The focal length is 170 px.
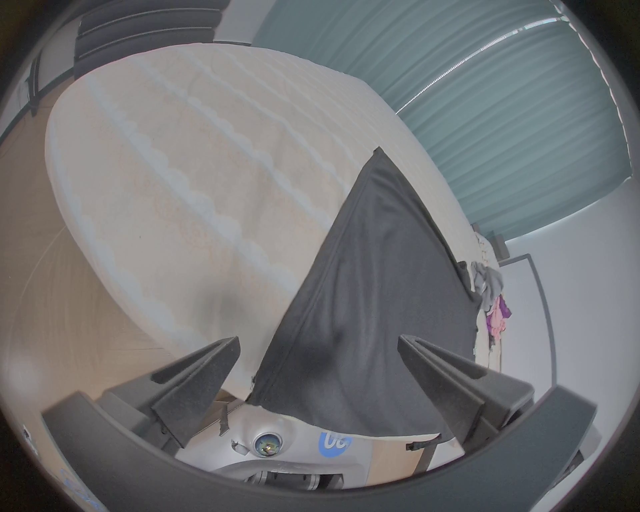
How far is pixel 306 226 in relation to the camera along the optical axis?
6.47 inches

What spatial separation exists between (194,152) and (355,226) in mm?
180

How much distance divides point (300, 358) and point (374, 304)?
0.098 metres

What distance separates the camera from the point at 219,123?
0.136 m

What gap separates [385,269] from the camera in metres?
0.209

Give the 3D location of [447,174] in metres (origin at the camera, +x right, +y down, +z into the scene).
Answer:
(1.161, -0.742, 1.266)

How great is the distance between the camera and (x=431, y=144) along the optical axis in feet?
3.809

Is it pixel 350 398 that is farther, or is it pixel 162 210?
pixel 350 398

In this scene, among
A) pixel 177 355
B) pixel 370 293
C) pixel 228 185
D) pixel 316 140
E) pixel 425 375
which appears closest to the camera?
pixel 425 375

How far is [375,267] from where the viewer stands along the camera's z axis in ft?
0.649

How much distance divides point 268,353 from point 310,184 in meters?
0.168

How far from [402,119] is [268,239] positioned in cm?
167.0

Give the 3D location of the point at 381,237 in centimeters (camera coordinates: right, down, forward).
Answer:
(8.3, -2.4, 22.4)

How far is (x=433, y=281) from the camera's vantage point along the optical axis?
0.290 m

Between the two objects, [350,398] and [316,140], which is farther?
[316,140]

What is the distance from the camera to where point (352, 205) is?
21.0 cm

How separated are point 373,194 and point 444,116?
5.087 ft

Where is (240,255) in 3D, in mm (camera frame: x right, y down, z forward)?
(-58, -1, 120)

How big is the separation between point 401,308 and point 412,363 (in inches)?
5.80

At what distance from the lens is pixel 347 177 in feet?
0.762

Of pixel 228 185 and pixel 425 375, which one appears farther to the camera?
pixel 228 185

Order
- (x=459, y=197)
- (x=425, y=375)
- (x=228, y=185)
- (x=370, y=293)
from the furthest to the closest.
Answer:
(x=459, y=197), (x=370, y=293), (x=228, y=185), (x=425, y=375)

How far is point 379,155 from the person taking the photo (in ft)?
0.999
